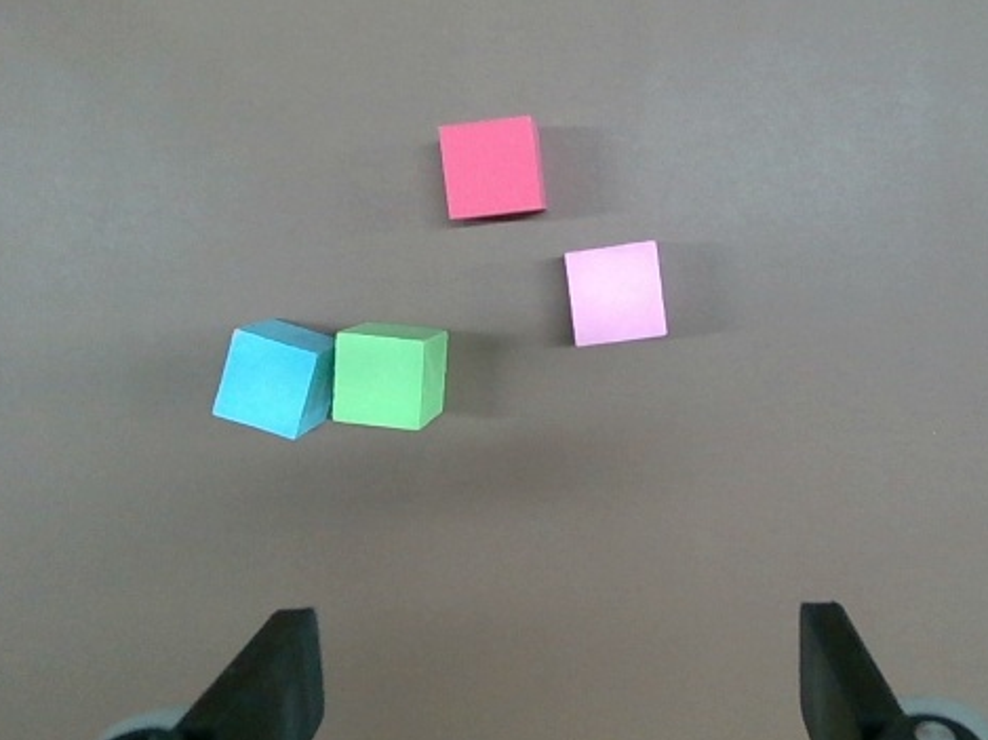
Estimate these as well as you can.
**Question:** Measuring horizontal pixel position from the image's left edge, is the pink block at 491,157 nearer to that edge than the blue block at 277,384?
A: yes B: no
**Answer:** B: no

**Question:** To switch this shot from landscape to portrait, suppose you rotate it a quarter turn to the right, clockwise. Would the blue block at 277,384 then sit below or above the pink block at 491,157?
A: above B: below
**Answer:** A: above

